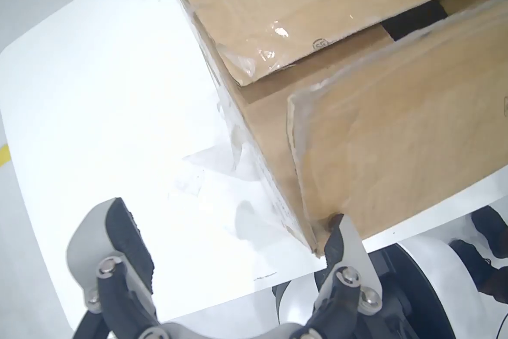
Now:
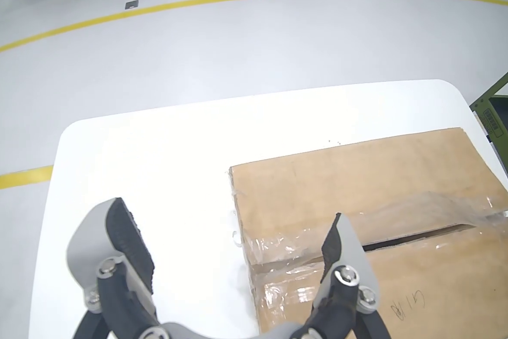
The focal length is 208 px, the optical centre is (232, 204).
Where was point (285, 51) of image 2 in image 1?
out of view
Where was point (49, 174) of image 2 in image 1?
hidden
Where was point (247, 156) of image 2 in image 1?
hidden
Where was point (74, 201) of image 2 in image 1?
[36, 138]
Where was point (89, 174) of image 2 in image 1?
[39, 103]
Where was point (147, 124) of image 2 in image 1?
[80, 18]
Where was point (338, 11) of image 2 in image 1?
out of view
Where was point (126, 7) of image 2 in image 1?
out of view
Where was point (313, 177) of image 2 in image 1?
out of view
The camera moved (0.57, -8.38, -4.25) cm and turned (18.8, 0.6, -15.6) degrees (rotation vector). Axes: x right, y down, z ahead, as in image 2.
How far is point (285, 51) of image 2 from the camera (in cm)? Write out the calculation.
Same point in image 1: out of view, so can't triangulate
Estimated depth ≈ 137.8 cm
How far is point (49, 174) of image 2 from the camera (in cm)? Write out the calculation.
Same point in image 1: hidden, so can't triangulate
Estimated depth ≈ 112.5 cm
